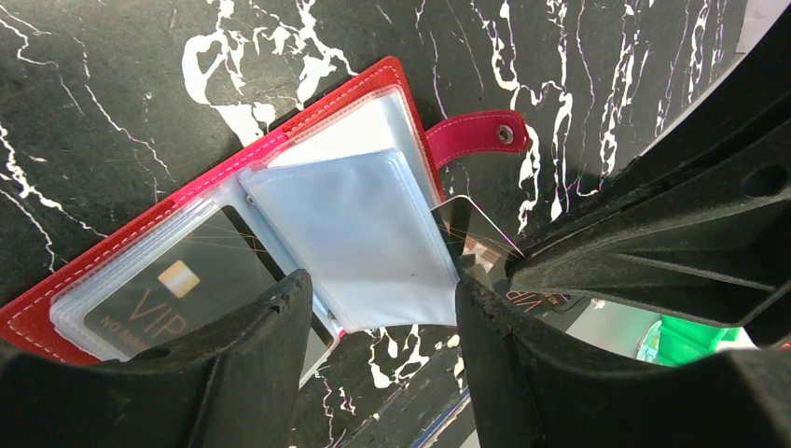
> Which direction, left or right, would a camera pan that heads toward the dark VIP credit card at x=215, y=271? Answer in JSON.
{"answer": "left"}
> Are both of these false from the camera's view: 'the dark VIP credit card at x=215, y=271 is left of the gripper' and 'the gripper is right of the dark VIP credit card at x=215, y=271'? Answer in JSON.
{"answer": "no"}
